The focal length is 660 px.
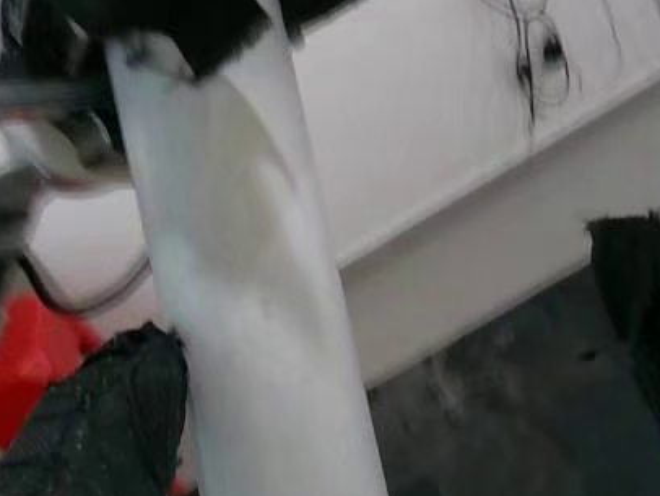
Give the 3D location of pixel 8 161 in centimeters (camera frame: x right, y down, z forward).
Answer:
(-11.3, -3.0, 23.4)

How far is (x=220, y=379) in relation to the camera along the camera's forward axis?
10.4 centimetres

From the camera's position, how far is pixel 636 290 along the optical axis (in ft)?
0.309

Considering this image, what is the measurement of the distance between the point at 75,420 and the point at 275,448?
0.036 m

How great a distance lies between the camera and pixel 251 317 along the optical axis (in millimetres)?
103

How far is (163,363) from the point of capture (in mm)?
96

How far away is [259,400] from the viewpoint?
4.08 inches

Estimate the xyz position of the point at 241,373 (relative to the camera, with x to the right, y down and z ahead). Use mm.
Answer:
(-14, 20, 104)

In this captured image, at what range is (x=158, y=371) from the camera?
0.310ft

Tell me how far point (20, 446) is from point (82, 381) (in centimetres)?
1.2

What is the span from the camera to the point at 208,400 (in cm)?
10.6

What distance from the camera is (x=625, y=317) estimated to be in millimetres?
95
